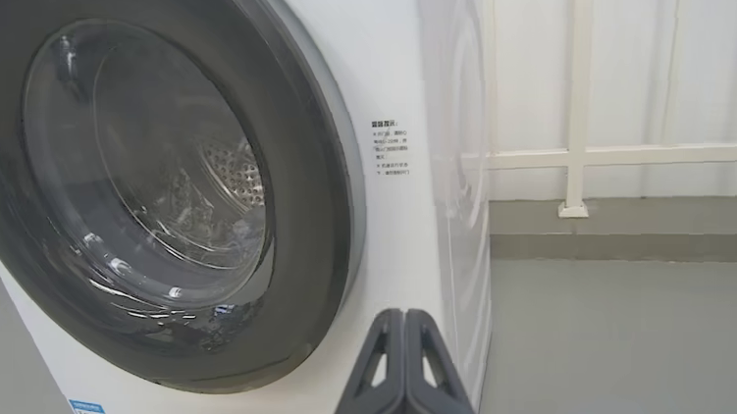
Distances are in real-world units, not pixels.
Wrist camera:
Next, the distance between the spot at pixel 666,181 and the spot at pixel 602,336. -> Estimated: 46.6 centimeters.
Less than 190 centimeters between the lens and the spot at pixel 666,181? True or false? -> true
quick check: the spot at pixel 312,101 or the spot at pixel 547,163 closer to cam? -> The spot at pixel 312,101, by the look of it.
